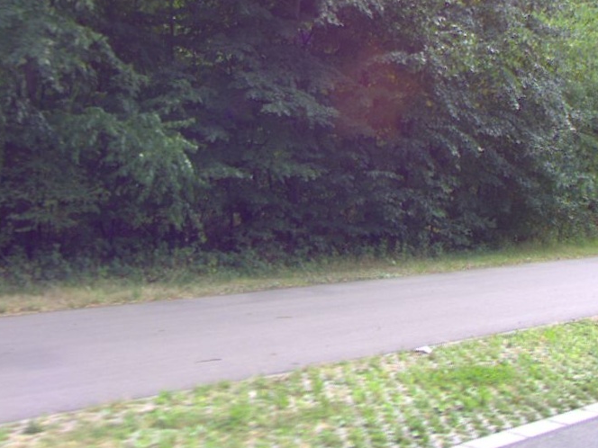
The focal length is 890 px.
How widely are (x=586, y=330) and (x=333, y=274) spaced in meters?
4.66

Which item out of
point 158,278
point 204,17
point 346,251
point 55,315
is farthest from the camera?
point 204,17

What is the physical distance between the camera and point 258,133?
15635mm

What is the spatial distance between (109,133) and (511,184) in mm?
10541

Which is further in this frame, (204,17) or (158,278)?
(204,17)

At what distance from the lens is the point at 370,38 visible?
1901cm

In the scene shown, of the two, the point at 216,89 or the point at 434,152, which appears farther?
the point at 434,152

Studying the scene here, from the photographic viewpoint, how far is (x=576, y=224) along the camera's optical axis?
23.7 m

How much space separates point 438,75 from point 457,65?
1.72 ft

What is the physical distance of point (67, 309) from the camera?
9.61 m

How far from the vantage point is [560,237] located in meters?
21.4

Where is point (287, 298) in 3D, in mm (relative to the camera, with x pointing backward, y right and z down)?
(-11269, -173, 878)

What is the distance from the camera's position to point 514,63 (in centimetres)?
1945

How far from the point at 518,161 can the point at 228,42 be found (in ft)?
26.5

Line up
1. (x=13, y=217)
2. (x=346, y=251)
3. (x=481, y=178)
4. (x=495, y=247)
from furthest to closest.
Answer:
(x=481, y=178), (x=495, y=247), (x=346, y=251), (x=13, y=217)

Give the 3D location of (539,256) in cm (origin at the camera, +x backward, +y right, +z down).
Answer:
(-1794, 440, 57)

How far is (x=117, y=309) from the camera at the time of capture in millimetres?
9846

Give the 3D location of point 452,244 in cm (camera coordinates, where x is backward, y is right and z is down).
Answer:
(-2016, 319, 40)

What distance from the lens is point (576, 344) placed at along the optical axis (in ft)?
29.1

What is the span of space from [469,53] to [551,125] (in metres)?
6.46

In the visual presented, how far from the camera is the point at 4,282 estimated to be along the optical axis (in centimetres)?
1118

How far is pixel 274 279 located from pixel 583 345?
16.3 ft

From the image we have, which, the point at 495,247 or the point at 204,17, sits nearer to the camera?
the point at 204,17
